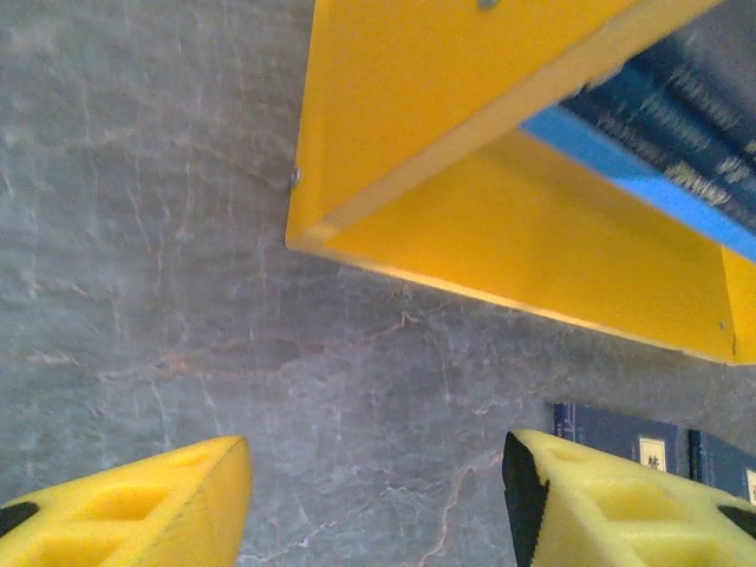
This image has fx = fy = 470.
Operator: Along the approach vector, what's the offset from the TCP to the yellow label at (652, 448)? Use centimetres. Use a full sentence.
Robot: In the gripper's forward direction, the gap from the tips to the yellow label at (652, 448) measures 19.7 centimetres.
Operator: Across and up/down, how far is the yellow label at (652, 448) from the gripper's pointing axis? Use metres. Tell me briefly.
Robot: Go 0.210 metres to the right and 0.194 metres down.
